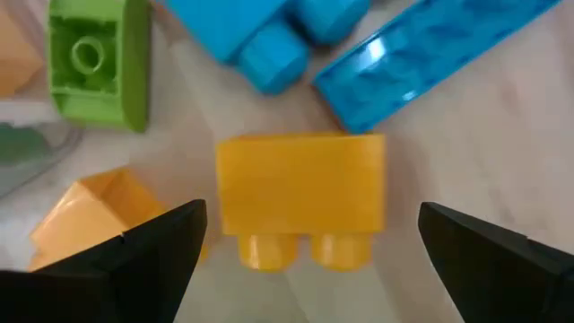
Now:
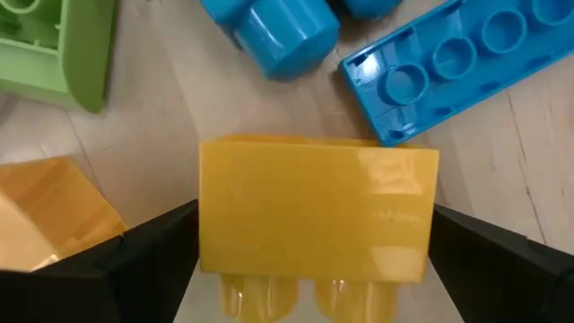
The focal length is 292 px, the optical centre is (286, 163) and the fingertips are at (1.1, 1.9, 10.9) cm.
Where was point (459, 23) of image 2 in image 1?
[401, 37]
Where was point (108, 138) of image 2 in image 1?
[152, 149]
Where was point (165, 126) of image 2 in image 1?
[191, 135]
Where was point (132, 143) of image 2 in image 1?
[170, 151]
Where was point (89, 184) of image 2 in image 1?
[140, 186]
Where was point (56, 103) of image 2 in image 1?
[115, 129]
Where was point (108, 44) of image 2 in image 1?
[145, 82]
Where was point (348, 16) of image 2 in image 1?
[317, 41]
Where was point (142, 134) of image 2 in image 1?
[175, 143]
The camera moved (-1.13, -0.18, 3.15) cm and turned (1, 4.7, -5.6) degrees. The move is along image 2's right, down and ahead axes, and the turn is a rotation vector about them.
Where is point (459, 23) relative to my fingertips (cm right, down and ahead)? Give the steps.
Same point in image 1: (401, 37)
Lens distortion: small
With the camera's turn undone = (401, 37) rotated by (-1, -4.7, 5.6) degrees = (384, 57)
Disparity in x = 384 - 459 = -75 px
Pixels from centre = 384 - 286 = 98 px
Depth = (focal length × move right - pixels from centre × move ahead) / disparity = (292 × (-1.13) - 98 × 3.15) / (-75) = (-329.96 - 308.7) / (-75) = -638.66 / (-75) = 8.5 cm
Right of the camera = (x - centre x) × depth / focal length = (459 - 286) × 8.5 / 292 = 5.0 cm
Down from the camera = (y - centre y) × depth / focal length = (23 - 163) × 8.5 / 292 = -4.1 cm
From the fingertips = (right, down, depth) - fingertips = (5.0, -4.1, 8.5) - (1.1, 1.9, 10.9) = (3.9, -6.0, -2.4) cm
Between the fingers? no
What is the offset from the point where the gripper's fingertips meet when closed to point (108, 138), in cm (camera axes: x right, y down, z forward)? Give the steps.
Same point in image 1: (152, 149)
Lens distortion: small
With the camera's turn undone = (152, 149) rotated by (-1, -4.7, 5.6) degrees = (124, 139)
Disparity in x = 124 - 108 = 16 px
Pixels from centre = 124 - 286 = -162 px
Depth = (focal length × move right - pixels from centre × move ahead) / disparity = (292 × (-1.13) - (-162) × 3.15) / 16 = (-329.96 - (-510.3)) / 16 = 180.34 / 16 = 11.3 cm
Right of the camera = (x - centre x) × depth / focal length = (108 - 286) × 11.3 / 292 = -6.9 cm
Down from the camera = (y - centre y) × depth / focal length = (138 - 163) × 11.3 / 292 = -1.0 cm
From the fingertips = (right, down, depth) - fingertips = (-6.9, -1.0, 11.3) - (1.1, 1.9, 10.9) = (-8.0, -2.9, 0.4) cm
Between the fingers? no
